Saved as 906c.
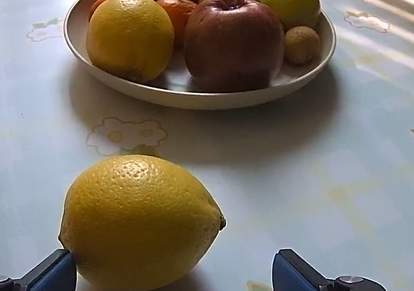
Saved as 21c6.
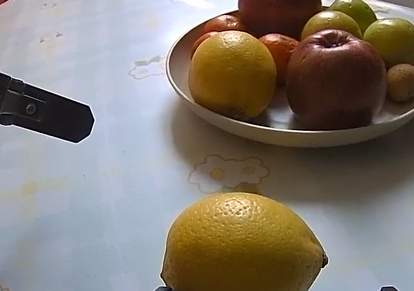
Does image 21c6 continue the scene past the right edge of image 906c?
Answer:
no
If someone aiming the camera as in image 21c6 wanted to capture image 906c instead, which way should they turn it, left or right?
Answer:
right
